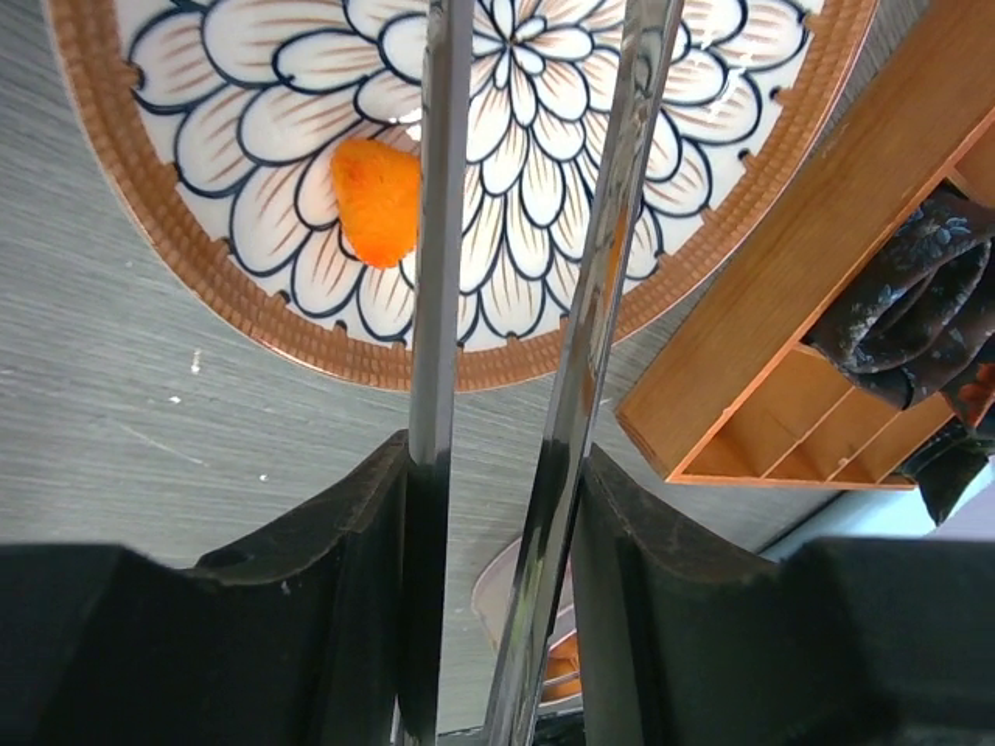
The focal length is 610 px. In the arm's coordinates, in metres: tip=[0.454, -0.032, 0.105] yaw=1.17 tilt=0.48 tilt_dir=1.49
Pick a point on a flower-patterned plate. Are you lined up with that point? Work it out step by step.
Flower-patterned plate: pixel (223, 108)
Spot straight below the gripper: (400, 305)
Error right in the image ≈ -0.035 m
Error up in the image ≈ 0.065 m
Image right, in the arm's axes = (cos(yaw), sin(yaw)) = (cos(1.17), sin(1.17)) = (0.390, 0.921)
Image up, in the arm's axes = (-sin(yaw), cos(yaw)) = (-0.921, 0.390)
Move = error right × image right + error up × image up = -0.035 × (0.390, 0.921) + 0.065 × (-0.921, 0.390) = (-0.074, -0.007) m
Target = tip + move = (0.454, -0.032) + (-0.074, -0.007) = (0.380, -0.039) m
Distance to move = √((-0.074)² + (-0.007)²) = 0.074 m
Lined up (within 0.02 m)? 0.074 ≥ 0.02, so no
